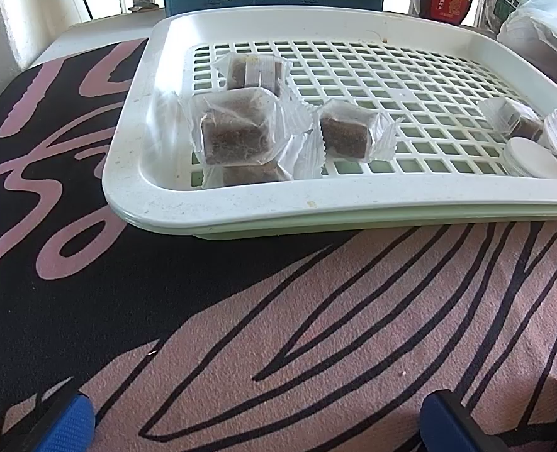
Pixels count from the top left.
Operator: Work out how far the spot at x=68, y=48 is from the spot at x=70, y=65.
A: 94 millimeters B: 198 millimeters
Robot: A
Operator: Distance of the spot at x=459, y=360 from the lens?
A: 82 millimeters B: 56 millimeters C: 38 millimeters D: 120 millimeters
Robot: D
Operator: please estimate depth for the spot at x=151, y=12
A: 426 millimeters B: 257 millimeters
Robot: A
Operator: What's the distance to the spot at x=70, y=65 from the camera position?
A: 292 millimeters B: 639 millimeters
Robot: A
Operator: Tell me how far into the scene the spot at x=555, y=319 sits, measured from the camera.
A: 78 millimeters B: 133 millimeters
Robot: B
